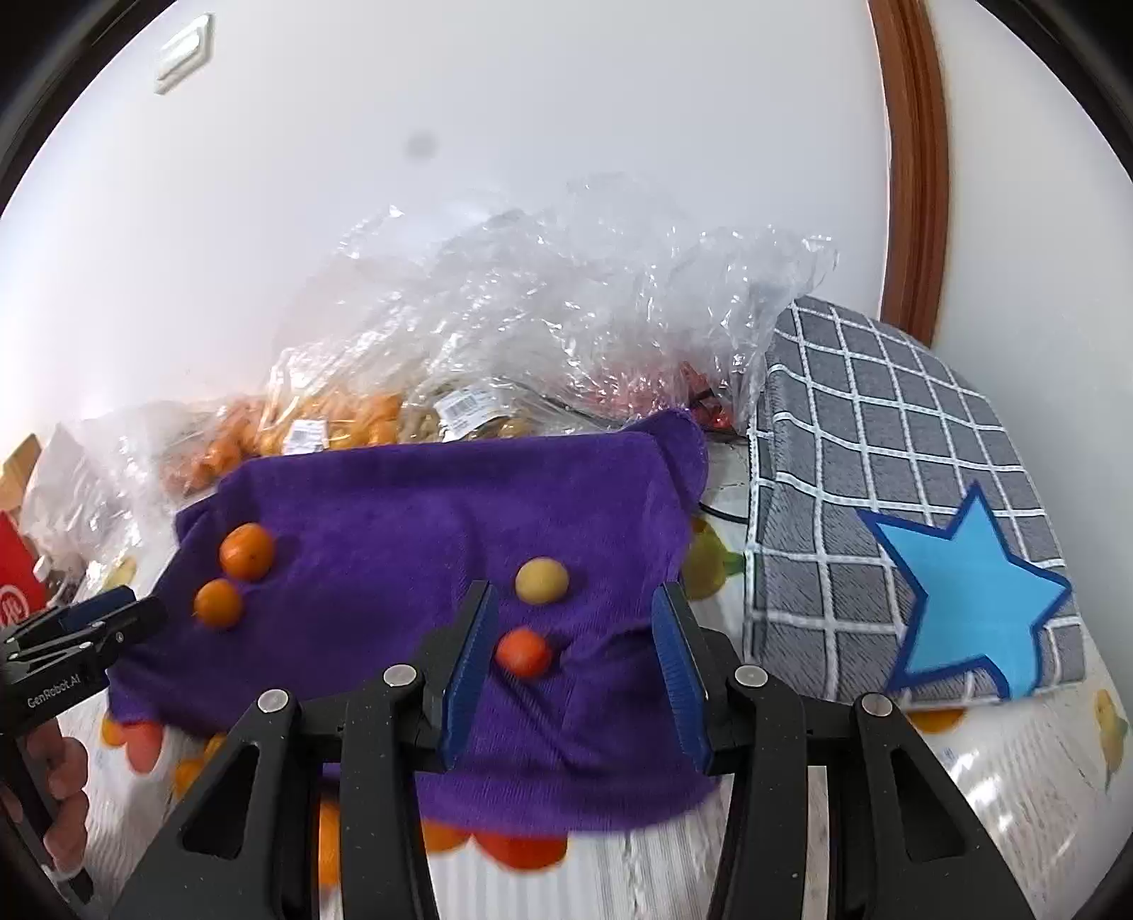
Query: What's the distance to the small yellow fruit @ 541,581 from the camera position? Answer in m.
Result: 0.204 meters
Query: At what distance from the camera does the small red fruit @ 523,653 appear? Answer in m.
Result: 0.172 meters
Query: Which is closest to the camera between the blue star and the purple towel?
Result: the blue star
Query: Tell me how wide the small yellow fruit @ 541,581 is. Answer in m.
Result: 0.027 meters
